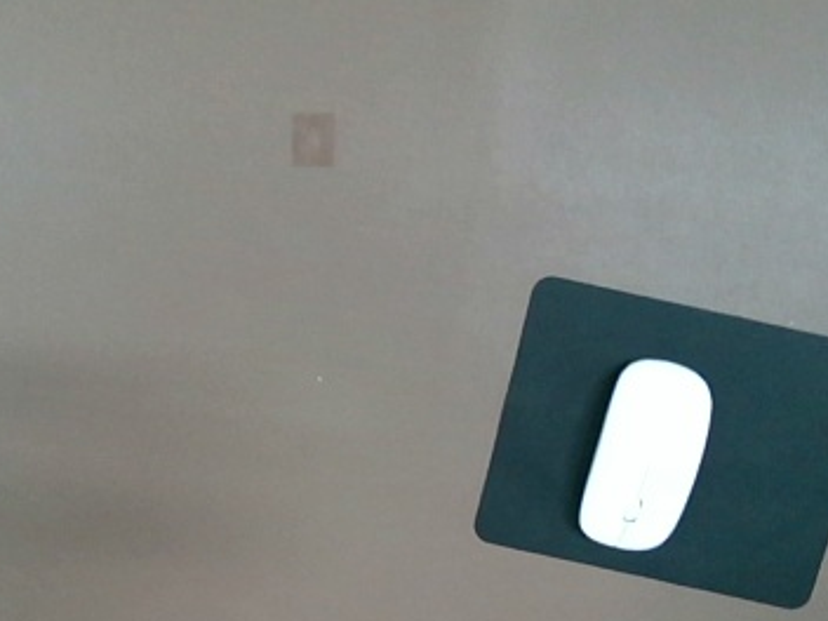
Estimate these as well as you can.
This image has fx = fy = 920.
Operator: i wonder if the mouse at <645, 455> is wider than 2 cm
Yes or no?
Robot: Yes
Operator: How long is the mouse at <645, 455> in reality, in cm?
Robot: 11.2
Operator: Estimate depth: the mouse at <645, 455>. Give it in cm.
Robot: 51.6
